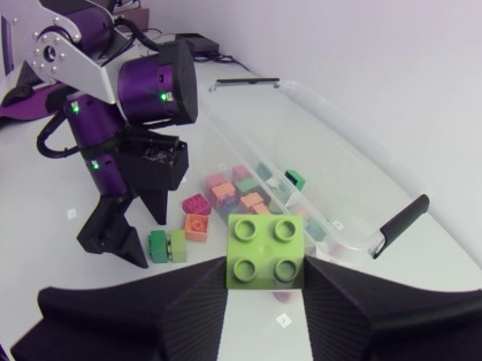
1. Which way could the black handle slide in the image and risk hitting the lime green brick @ [265, 253], right or left?
(A) left (B) right
A
2. Sweeping sideways from the photo's centre, which direction gets you to the loose bricks before you hit the edge, left or right?
(A) left (B) right
A
3. If a laser pointer's dot moved from the black handle to the lime green brick @ [265, 253] on a screen displaying this picture, would it travel right or left?
(A) right (B) left
B
4. To put the loose bricks dead centre, is aiming the camera a bit more to the left the correct fix?
(A) yes (B) no
A
5. Using a depth slice that isolates whichever of the lime green brick @ [265, 253] and the black handle is nearer, would the slice exclude the black handle?
(A) no (B) yes
B
